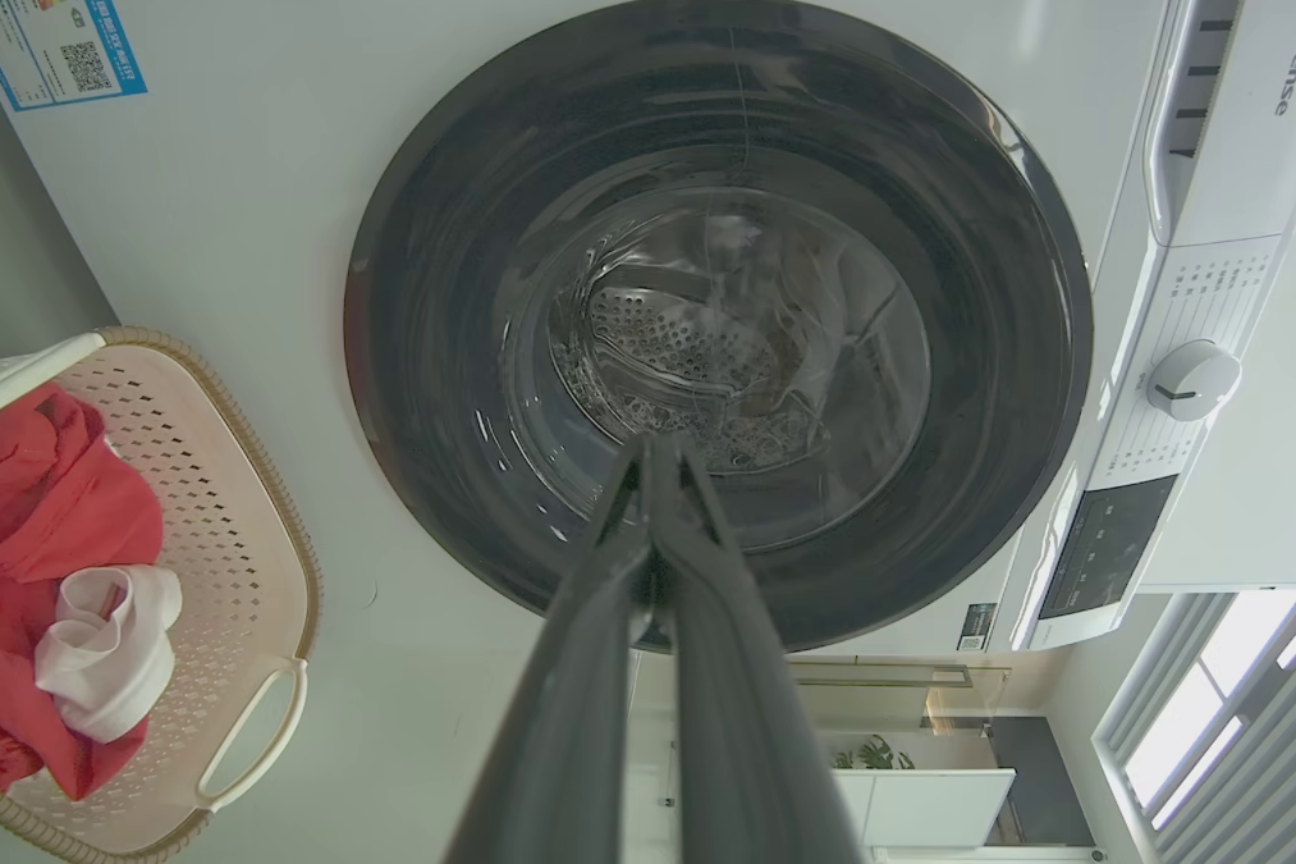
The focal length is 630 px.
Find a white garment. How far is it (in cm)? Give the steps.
Position in the image: (104, 661)
Opposite edges: (77, 731), (139, 566)
Span in the image = √((139 - 77)² + (731 - 566)²) = 176 px
Real span ≈ 10.9 cm
Depth = focal length · real span / span in the image = 630 · 10.9 / 176 = 39.0 cm
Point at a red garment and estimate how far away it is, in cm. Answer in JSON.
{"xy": [18, 507], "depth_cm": 38.6}
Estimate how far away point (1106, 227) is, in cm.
36.1
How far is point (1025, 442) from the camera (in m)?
0.404
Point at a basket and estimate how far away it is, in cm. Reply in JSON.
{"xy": [234, 554], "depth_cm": 48.9}
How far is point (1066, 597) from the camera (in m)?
0.592
